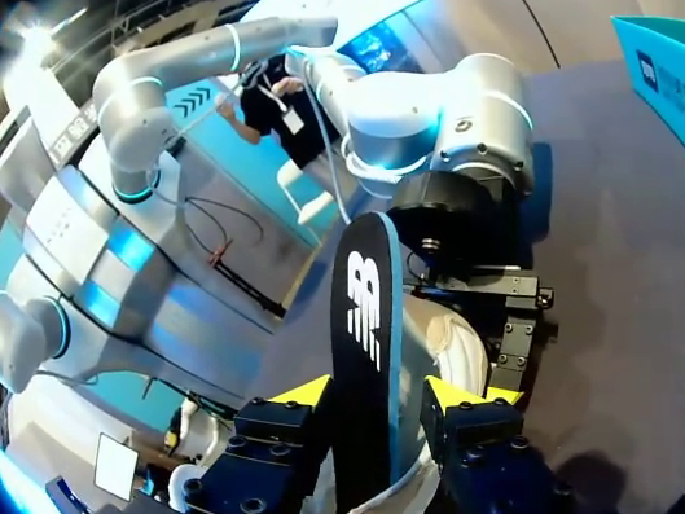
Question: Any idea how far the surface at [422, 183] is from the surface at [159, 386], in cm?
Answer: ~238.0 cm

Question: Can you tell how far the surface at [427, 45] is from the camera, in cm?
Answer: ~137.8 cm

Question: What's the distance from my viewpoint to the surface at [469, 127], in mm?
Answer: ~191 mm

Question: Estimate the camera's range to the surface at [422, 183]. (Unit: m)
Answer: ~0.146 m

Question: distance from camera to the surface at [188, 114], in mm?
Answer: ~1979 mm

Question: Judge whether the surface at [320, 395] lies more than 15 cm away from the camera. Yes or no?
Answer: no

